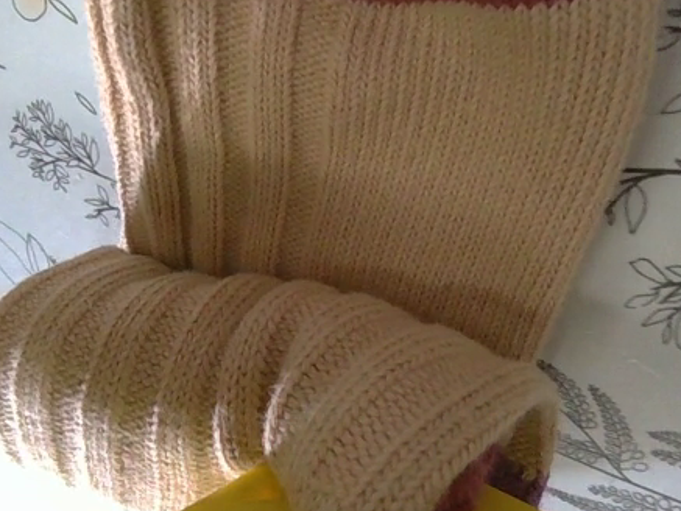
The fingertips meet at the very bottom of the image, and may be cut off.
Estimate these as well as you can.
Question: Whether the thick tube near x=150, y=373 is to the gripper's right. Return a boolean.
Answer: False

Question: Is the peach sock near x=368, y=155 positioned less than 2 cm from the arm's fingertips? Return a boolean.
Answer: False

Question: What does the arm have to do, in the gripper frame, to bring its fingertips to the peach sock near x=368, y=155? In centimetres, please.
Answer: Right 0.3 cm; up 4.8 cm; forward 2.1 cm

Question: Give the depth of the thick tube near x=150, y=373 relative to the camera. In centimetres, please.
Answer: 8.6 cm

